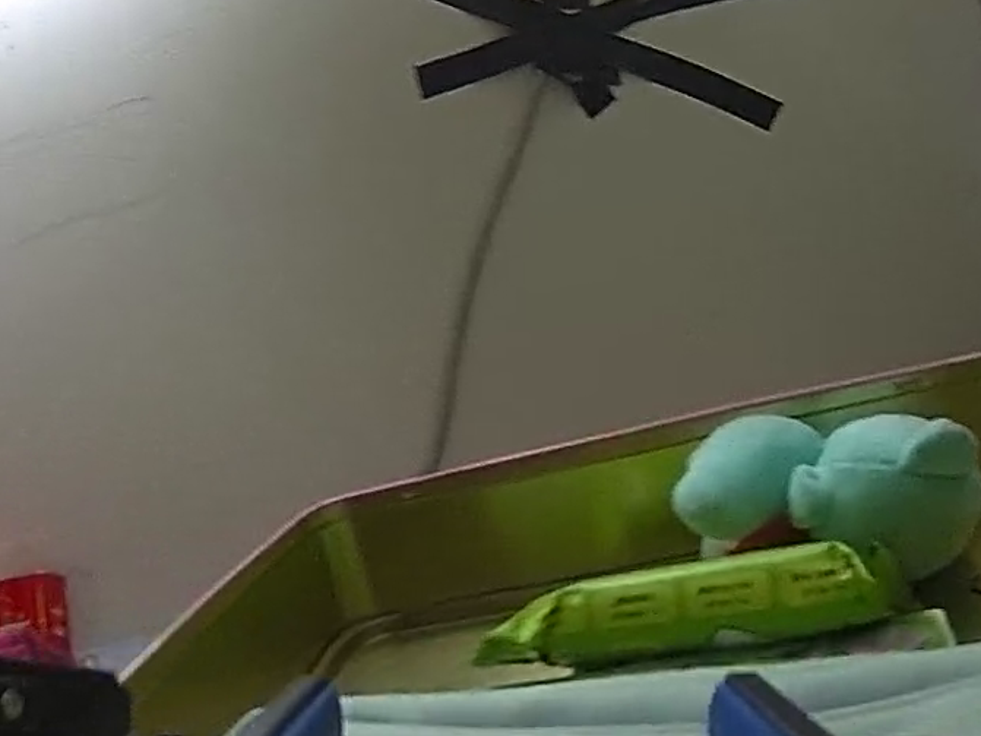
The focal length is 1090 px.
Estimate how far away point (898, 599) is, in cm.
30.2
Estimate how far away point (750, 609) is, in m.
0.302
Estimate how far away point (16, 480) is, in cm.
57.3
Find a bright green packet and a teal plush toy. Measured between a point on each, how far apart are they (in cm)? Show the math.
Bright green packet: at (791, 591), depth ~ 29.9 cm
Teal plush toy: at (896, 479), depth ~ 33.2 cm
Gap in the image plane ~ 5.3 cm
Depth gap = 33.2 - 29.9 = 3.3 cm
Straight-line distance = sqrt(gap in the image plane**2 + depth gap**2) = sqrt(5.3**2 + 3.3**2) = 6.2 cm
